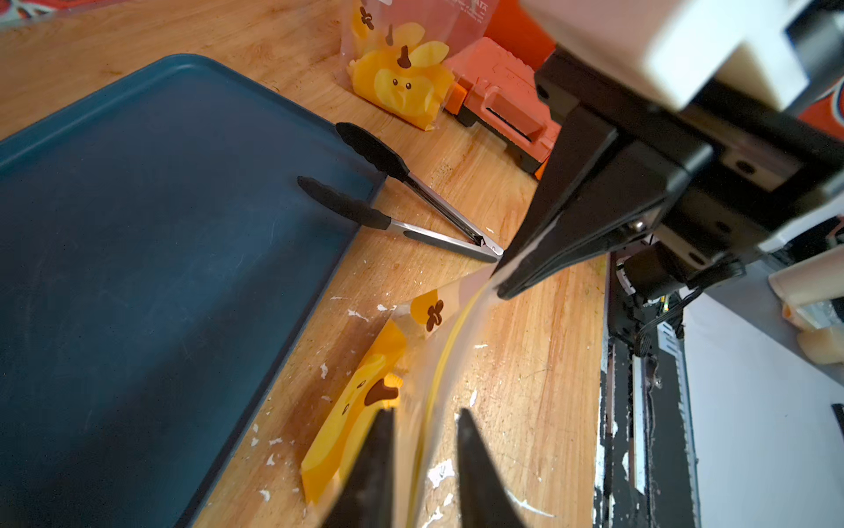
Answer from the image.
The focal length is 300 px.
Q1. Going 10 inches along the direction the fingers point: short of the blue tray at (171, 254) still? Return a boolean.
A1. false

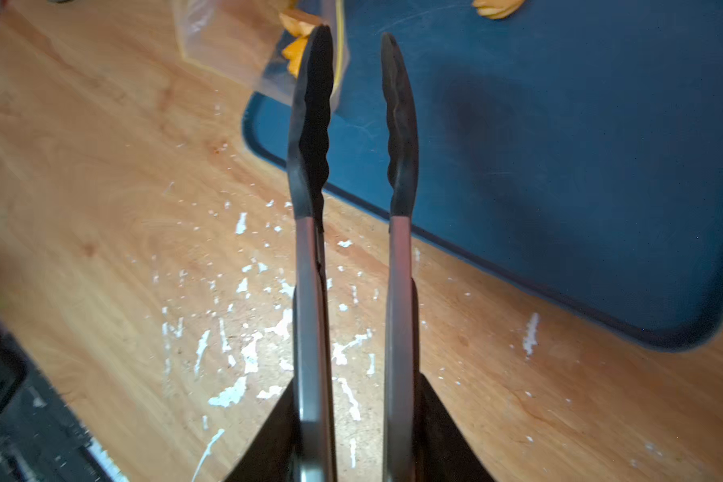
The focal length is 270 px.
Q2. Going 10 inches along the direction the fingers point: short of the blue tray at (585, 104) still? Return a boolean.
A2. false

